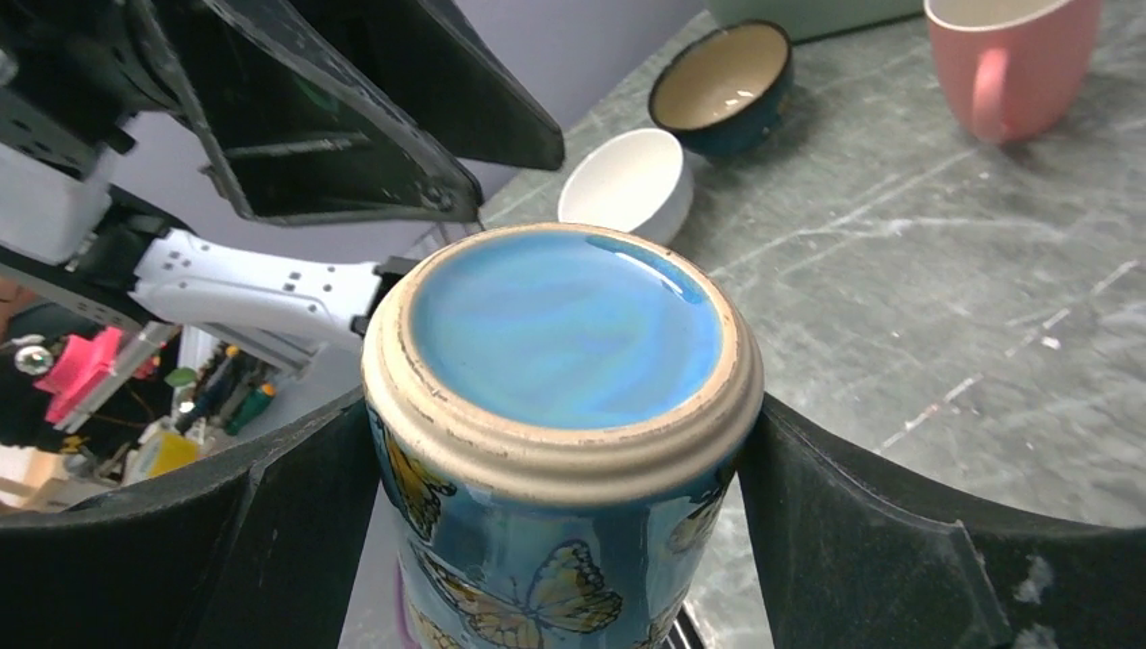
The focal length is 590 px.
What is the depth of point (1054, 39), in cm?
31.3
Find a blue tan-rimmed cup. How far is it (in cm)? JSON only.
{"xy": [722, 87], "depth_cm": 52.0}
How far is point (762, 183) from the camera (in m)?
0.49
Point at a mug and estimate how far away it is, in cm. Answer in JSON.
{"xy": [562, 368], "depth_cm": 11.0}
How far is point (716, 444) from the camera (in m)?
0.10
